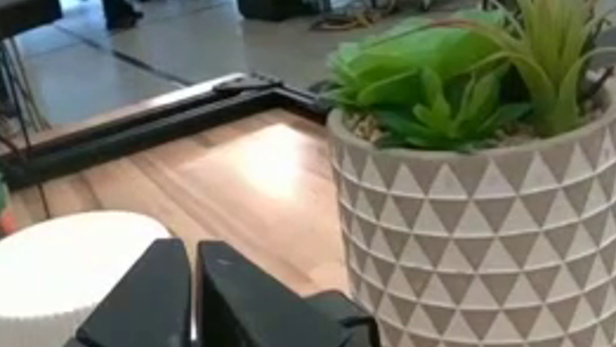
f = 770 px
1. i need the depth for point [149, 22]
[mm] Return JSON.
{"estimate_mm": 5708}
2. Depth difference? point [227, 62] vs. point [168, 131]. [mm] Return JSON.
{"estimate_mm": 3585}
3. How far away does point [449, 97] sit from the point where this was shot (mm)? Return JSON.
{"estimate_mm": 365}
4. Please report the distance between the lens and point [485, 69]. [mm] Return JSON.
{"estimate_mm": 363}
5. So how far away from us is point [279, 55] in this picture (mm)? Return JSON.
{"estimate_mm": 4410}
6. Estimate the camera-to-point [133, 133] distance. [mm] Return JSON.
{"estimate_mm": 802}
